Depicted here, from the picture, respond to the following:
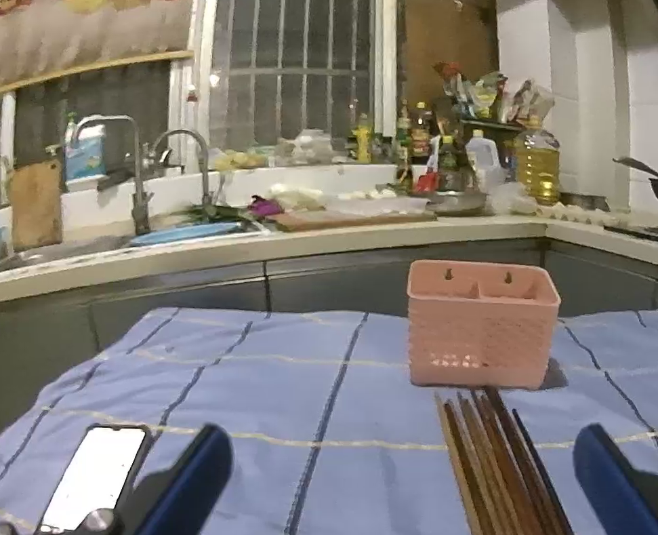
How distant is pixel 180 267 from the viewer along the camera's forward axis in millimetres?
787

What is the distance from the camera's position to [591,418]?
1.107 ft

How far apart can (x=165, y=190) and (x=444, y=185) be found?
904 mm

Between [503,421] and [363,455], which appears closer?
[363,455]

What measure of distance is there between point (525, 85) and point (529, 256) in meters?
0.744

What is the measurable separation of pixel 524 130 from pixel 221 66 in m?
1.116

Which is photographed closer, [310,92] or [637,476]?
[637,476]

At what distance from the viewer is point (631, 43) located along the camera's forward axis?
108.1 cm

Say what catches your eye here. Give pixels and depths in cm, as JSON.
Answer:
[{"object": "sink", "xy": [57, 249], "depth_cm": 106.7}, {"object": "pink perforated utensil basket", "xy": [480, 335], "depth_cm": 40.9}, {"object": "blue checked tablecloth", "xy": [294, 432], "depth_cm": 36.6}, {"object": "phone", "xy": [97, 476], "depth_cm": 29.4}]

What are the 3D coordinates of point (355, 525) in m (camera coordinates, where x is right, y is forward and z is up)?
(0.013, 0.254, -0.180)

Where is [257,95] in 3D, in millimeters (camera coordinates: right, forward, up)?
(-289, 1499, 658)

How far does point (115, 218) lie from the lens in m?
1.191

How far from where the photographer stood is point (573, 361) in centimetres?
46.0

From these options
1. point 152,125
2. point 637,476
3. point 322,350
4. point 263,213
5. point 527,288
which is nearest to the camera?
point 637,476

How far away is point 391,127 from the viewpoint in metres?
1.505

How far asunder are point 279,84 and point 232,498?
1530 millimetres

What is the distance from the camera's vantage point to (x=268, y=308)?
0.859 metres

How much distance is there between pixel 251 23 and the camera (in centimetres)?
143.3
